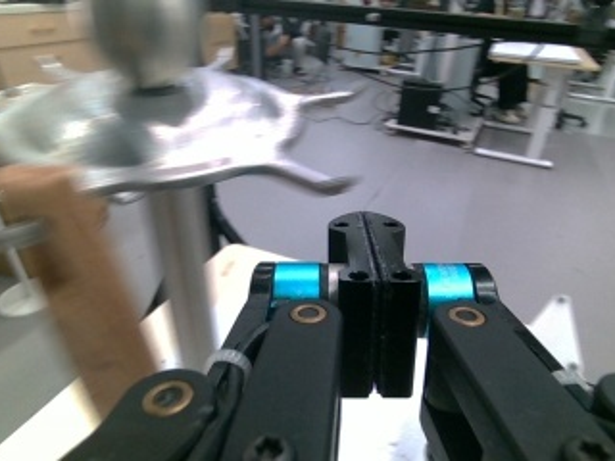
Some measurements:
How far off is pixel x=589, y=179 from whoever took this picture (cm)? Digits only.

261.3

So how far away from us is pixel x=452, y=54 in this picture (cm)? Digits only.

296.6

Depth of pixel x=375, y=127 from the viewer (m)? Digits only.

3.322

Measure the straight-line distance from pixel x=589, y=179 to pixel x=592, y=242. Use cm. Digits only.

87.5

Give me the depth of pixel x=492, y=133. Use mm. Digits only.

3335

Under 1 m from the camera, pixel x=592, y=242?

no

